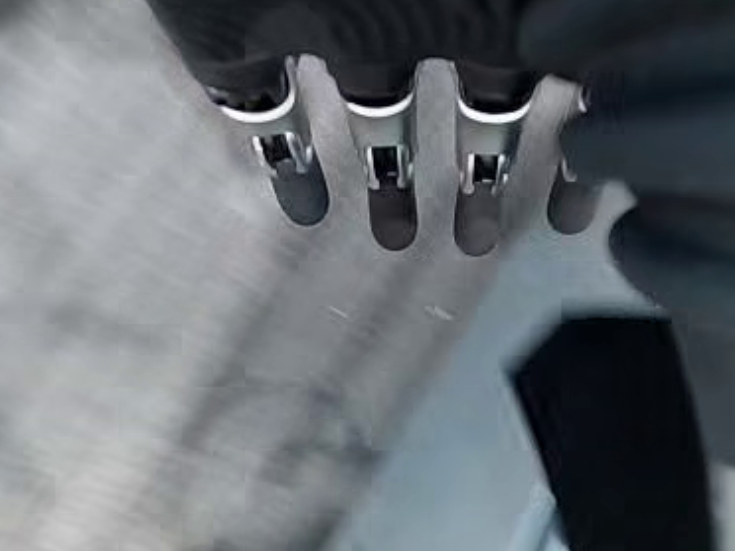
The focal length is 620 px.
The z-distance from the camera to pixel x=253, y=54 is 9.5 cm.
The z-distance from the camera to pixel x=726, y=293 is 5.8 cm.
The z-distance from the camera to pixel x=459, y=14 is 7.3 cm.
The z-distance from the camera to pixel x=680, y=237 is 6.4 cm.
